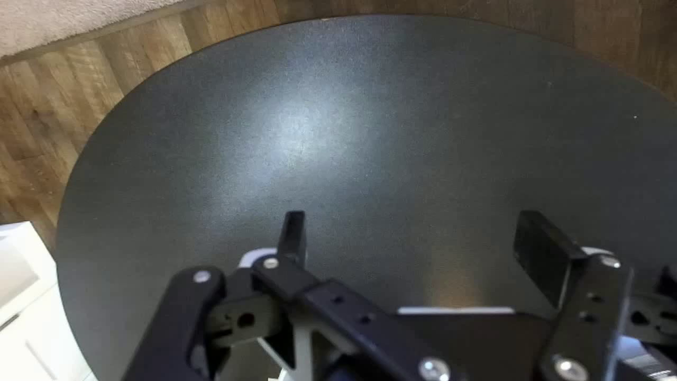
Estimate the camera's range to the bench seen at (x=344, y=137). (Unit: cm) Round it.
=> 44 cm
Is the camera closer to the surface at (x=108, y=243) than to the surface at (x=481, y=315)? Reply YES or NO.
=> NO
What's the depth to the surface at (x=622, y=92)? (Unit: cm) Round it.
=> 37 cm
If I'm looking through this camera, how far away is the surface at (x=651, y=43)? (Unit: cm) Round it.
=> 86 cm
